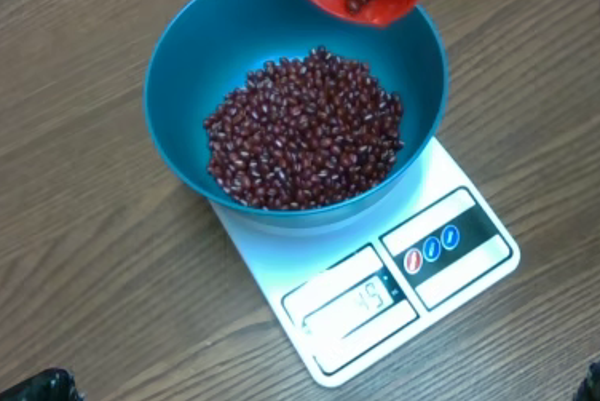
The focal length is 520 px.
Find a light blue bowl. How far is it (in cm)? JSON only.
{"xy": [251, 23], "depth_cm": 33.9}
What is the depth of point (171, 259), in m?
0.357
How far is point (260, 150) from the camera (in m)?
0.317
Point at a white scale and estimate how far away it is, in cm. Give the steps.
Pixel: (364, 278)
Endpoints: (268, 300), (468, 180)
Apparent span = sqrt((468 - 268)^2 + (300 - 180)^2) = 233 px
Actual span ≈ 15.1 cm
Depth = focal length * actual span / apparent span = 520 * 15.1 / 233 = 33.7 cm
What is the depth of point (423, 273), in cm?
32.5
